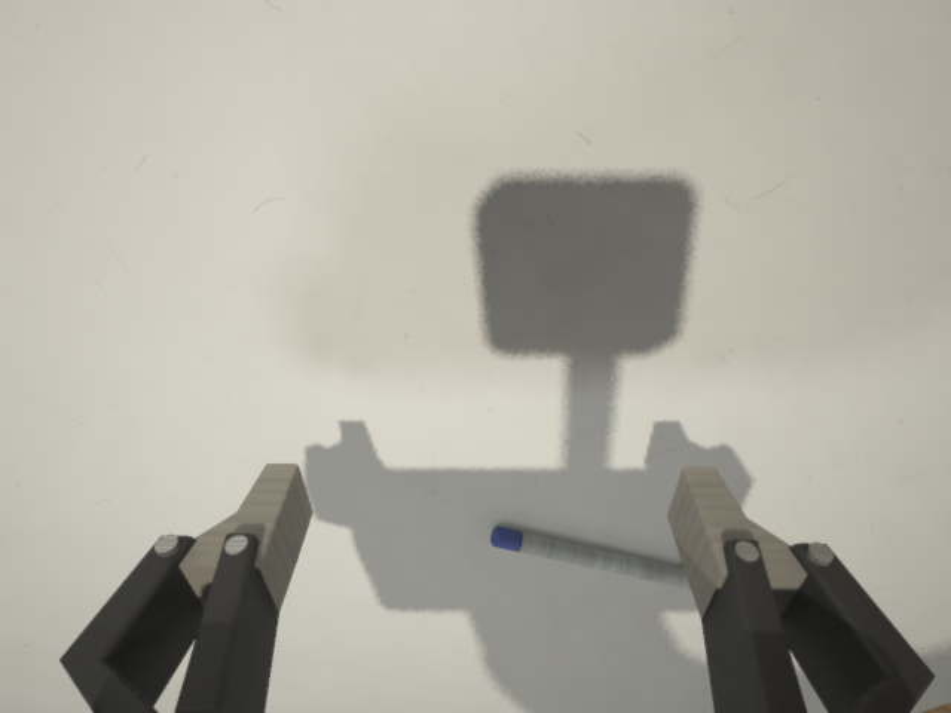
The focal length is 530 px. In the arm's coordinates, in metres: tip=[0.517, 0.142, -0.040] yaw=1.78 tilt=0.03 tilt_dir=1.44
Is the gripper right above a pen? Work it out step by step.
Pen: at (587, 557)
Spot straight below the gripper: (485, 380)
Offset right in the image ≈ 0.043 m
Offset up in the image ≈ -0.092 m
Image right, in the arm's axes = (cos(yaw), sin(yaw)) = (cos(1.78), sin(1.78)) = (-0.208, 0.978)
Image up, in the arm's axes = (-sin(yaw), cos(yaw)) = (-0.978, -0.208)
Move = offset right × image right + offset up × image up = 0.043 × (-0.208, 0.978) + (-0.092) × (-0.978, -0.208) = (0.081, 0.061) m
New position = tip + move = (0.517, 0.142) + (0.081, 0.061) = (0.598, 0.203) m
Length of the move = √(0.081² + 0.061²) = 0.101 m
Lined up (within 0.02 m)? 0.101 ≥ 0.02, so no
